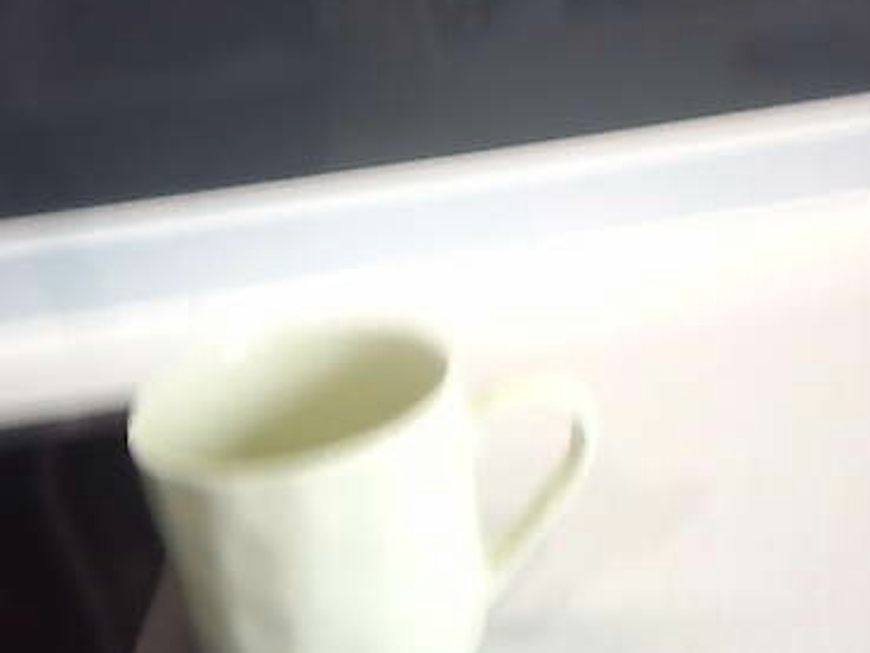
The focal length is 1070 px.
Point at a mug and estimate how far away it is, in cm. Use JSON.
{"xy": [269, 427], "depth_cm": 32.4}
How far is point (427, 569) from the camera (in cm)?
28.6
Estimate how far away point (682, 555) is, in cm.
35.8
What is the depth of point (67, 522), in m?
0.462
